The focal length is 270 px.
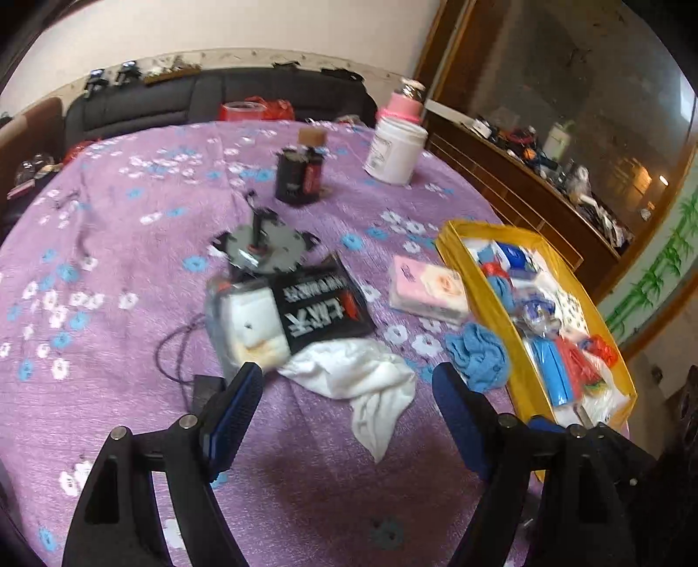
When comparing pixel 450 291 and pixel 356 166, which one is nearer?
pixel 450 291

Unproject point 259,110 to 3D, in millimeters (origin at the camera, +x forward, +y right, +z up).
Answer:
(376, -157, 325)

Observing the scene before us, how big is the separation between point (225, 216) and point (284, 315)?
0.579 feet

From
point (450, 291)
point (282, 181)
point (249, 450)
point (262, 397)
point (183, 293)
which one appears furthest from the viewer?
point (282, 181)

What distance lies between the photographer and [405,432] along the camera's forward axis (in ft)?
0.551

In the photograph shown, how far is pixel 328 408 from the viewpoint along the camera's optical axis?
0.550ft

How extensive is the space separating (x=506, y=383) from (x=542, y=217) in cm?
87.9

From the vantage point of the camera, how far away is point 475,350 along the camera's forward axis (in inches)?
7.79

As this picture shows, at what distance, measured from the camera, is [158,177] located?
29.5 centimetres

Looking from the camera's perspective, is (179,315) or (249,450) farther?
(179,315)

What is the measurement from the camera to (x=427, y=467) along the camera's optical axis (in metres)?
0.152

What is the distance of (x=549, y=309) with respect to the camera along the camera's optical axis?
0.700 feet

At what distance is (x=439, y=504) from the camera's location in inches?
5.25

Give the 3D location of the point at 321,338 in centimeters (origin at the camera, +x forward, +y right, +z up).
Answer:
(16.5, -1.7, -2.8)

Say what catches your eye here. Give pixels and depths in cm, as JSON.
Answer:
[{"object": "jar", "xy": [395, 151], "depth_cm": 38.6}, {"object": "yellow tray", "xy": [449, 236], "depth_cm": 29.9}, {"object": "purple cloth", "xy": [131, 244], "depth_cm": 20.8}, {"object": "black packet", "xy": [325, 305], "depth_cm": 17.4}, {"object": "pink tissue pack", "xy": [430, 288], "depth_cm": 23.8}, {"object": "white rag", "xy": [362, 375], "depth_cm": 15.4}]

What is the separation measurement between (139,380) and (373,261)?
0.241 metres

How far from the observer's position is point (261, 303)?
14.6 cm

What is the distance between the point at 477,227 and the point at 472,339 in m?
0.194
